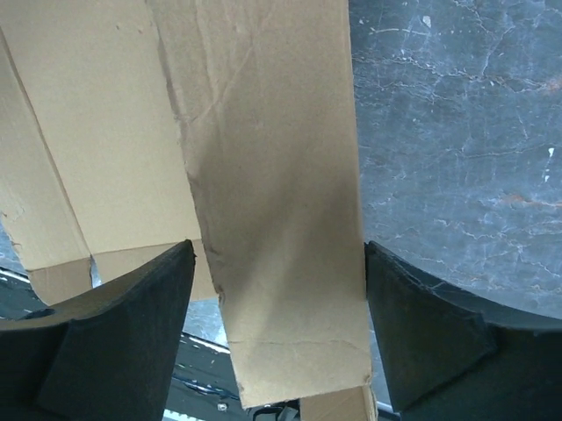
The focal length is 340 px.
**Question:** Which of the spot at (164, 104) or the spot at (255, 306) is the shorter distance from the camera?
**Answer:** spot at (255, 306)

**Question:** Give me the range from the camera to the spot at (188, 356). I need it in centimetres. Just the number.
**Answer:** 38

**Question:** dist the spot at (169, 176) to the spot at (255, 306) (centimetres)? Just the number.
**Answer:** 20

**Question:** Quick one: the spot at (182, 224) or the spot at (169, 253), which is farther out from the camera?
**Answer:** spot at (182, 224)

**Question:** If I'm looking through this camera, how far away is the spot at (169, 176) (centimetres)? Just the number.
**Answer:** 30

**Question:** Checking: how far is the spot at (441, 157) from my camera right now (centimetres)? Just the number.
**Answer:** 30

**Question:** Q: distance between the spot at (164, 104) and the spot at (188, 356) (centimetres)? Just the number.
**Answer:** 27

